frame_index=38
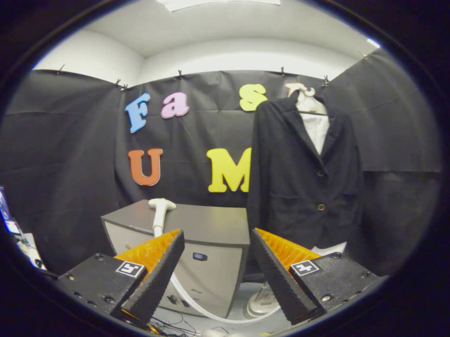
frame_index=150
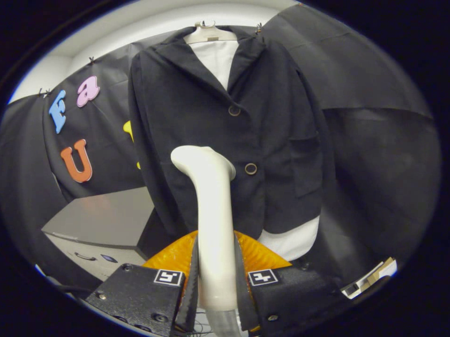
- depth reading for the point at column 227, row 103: 0.25 m
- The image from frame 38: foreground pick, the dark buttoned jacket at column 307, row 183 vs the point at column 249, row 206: The dark buttoned jacket at column 307, row 183
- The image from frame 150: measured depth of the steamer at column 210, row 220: 0.12 m
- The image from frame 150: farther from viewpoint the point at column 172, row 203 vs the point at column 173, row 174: The point at column 172, row 203
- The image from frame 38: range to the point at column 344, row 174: 0.41 m
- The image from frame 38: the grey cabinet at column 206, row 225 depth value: 0.46 m
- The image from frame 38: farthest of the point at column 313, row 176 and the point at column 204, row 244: The point at column 313, row 176
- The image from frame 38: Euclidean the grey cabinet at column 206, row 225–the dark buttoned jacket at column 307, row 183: 0.36 m
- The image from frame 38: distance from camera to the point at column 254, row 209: 0.47 m
